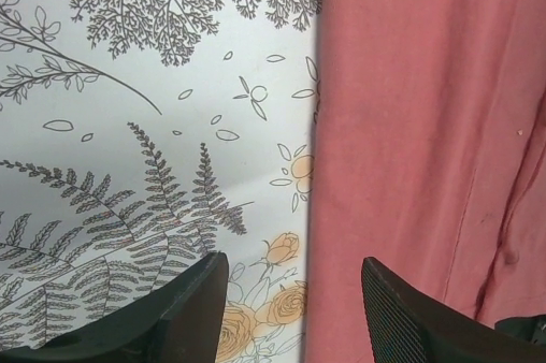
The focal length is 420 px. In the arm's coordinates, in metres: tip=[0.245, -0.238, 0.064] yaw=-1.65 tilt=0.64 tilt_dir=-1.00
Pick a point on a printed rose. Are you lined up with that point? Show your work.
Printed rose: pixel (240, 322)
Spot straight below the gripper: (235, 206)
Error right in the image ≈ -0.002 m
Error up in the image ≈ -0.070 m
Image right, in the arm's axes = (cos(yaw), sin(yaw)) = (cos(-1.65), sin(-1.65)) = (-0.079, -0.997)
Image up, in the arm's axes = (-sin(yaw), cos(yaw)) = (0.997, -0.079)
Move = error right * image right + error up * image up = -0.002 * (-0.079, -0.997) + (-0.070) * (0.997, -0.079) = (-0.070, 0.008) m
Goal = tip + move = (0.245, -0.238) + (-0.070, 0.008) = (0.175, -0.230) m
Distance to move = sqrt((-0.070)^2 + 0.008^2) = 0.070 m
Lined up (within 0.02 m)? 0.070 >= 0.02, so no
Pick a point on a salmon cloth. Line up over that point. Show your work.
Salmon cloth: pixel (478, 110)
Spot straight below the gripper: (235, 206)
Error right in the image ≈ 0.138 m
Error up in the image ≈ 0.026 m
Image right, in the arm's axes = (cos(yaw), sin(yaw)) = (cos(-1.65), sin(-1.65)) = (-0.079, -0.997)
Image up, in the arm's axes = (-sin(yaw), cos(yaw)) = (0.997, -0.079)
Move = error right * image right + error up * image up = 0.138 * (-0.079, -0.997) + 0.026 * (0.997, -0.079) = (0.015, -0.140) m
Goal = tip + move = (0.245, -0.238) + (0.015, -0.140) = (0.260, -0.378) m
Distance to move = sqrt(0.015^2 + (-0.140)^2) = 0.141 m
Lined up already (within 0.02 m)? 0.141 >= 0.02, so no
